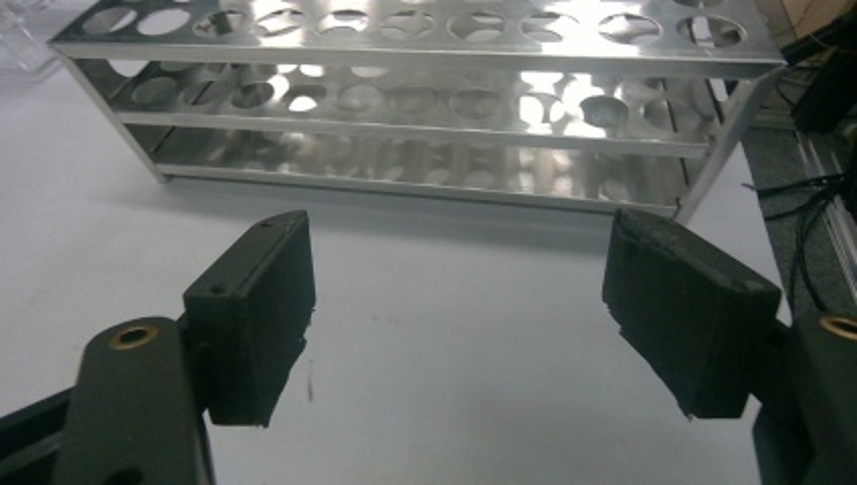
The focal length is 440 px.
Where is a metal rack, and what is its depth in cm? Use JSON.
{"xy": [445, 65], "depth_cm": 14.0}
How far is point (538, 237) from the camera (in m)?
0.18
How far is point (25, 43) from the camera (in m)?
0.28
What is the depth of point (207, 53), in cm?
15.3
